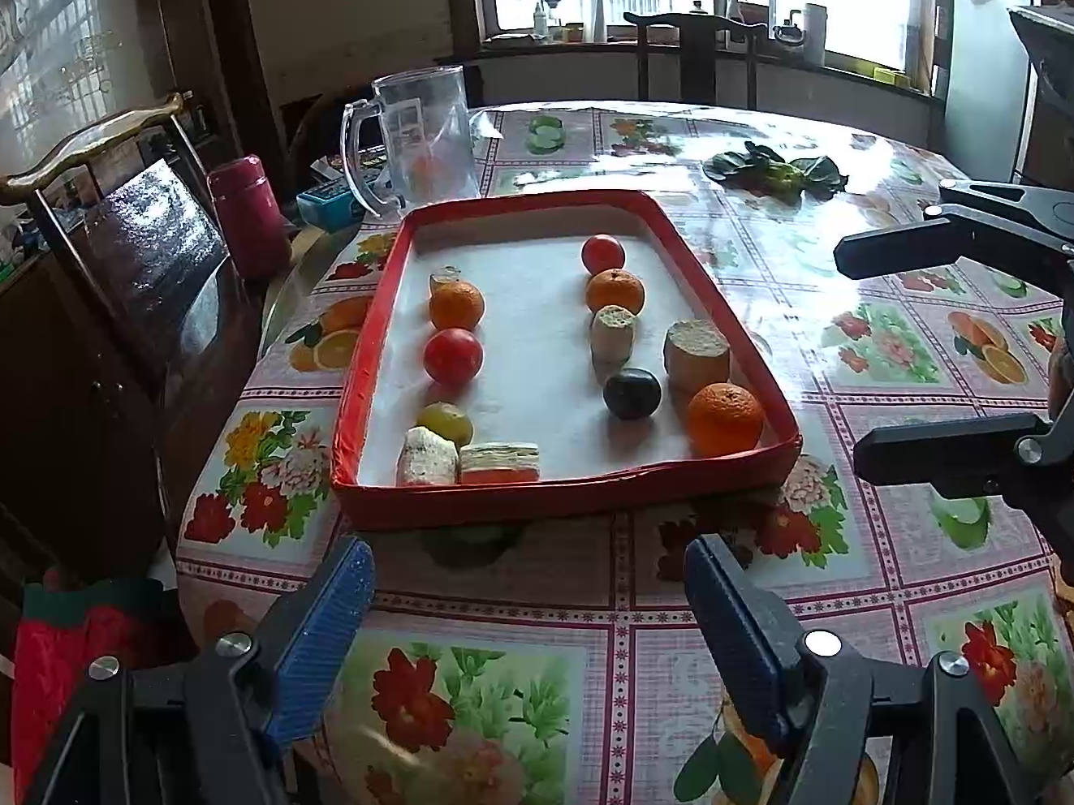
**Question:** Suppose a calibration error shifted a marker from the red flask located at (x=248, y=218) to the yellow-green fruit located at (x=446, y=423). In which direction is the shift, right or left?
**Answer:** right

**Question:** Which side, left or right, should the arm veer to avoid clipping the red tray located at (x=747, y=356)?
**Answer:** left

**Question:** If a sheet were pulled sideways across the picture so it covered the dark plum located at (x=631, y=393) before the red flask located at (x=248, y=218), which side would it come from, left or right?
**Answer:** right

**Question:** If you packed items into a bag while scanning the picture left to right, would the yellow-green fruit located at (x=446, y=423) go in after the dark plum located at (x=631, y=393)?
**Answer:** no

**Question:** Scanning this photo from top to bottom, which of the red flask located at (x=248, y=218) or the yellow-green fruit located at (x=446, y=423) do you reach last?
**Answer:** the yellow-green fruit

**Question:** If a photographer sorted just the yellow-green fruit located at (x=446, y=423) and the red flask located at (x=248, y=218) into near and far layers, would the red flask located at (x=248, y=218) go in the background or the foreground?
**Answer:** the background

